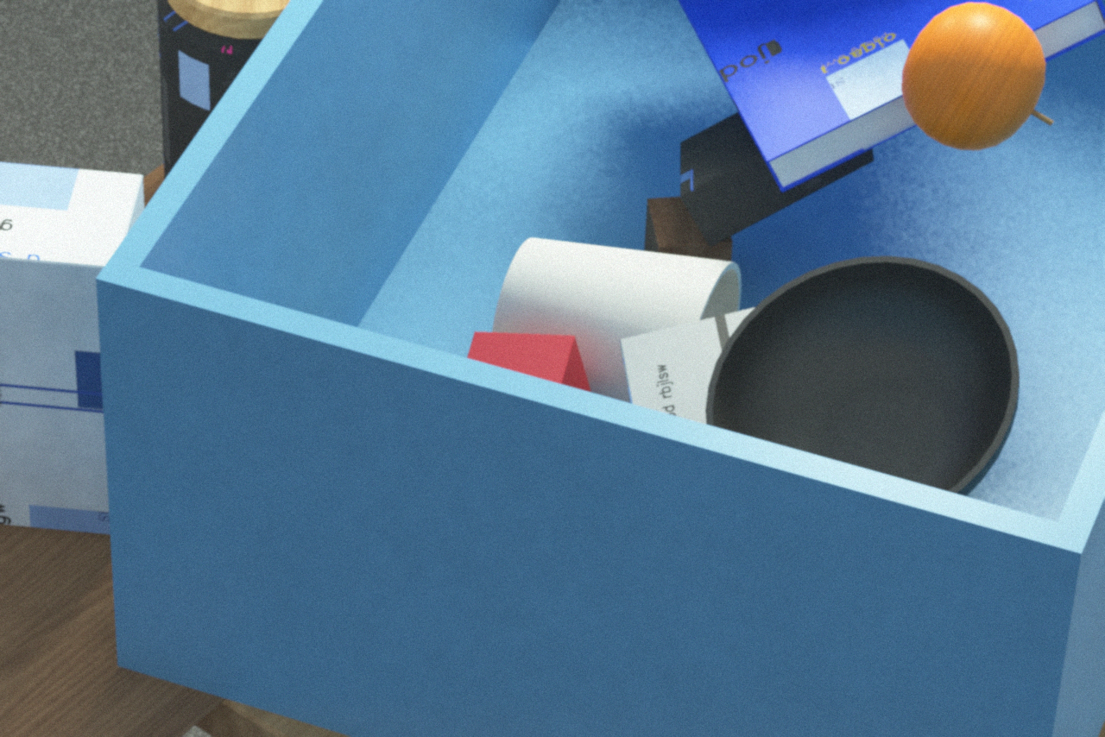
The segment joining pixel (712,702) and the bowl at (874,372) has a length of 0.15 m.
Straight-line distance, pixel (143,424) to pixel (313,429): 0.08 m.
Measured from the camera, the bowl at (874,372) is 1.74 m away.
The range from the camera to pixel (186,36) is 1.96 m.
